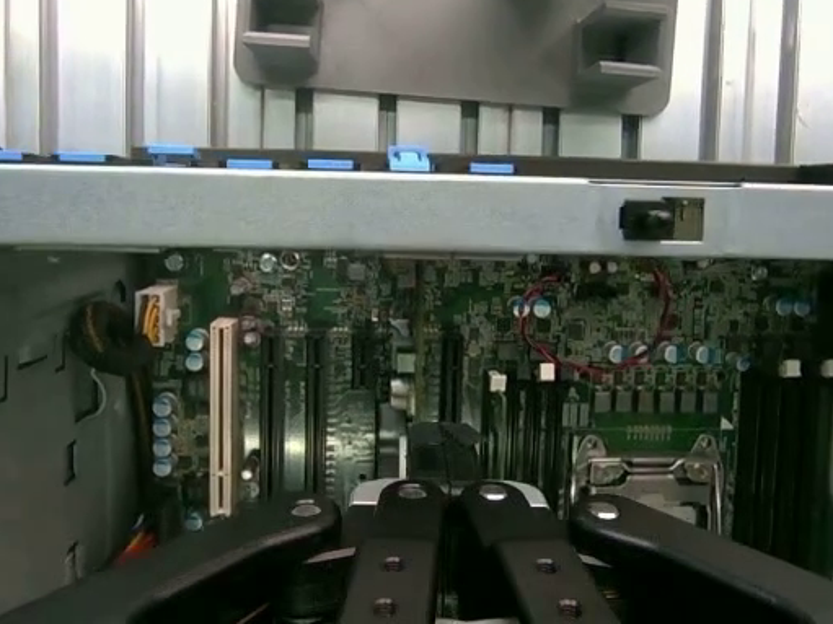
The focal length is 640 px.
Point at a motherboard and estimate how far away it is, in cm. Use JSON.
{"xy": [587, 372], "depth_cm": 29.9}
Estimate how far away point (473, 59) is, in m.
0.306
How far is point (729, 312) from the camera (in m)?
0.302
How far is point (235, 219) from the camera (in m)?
0.138
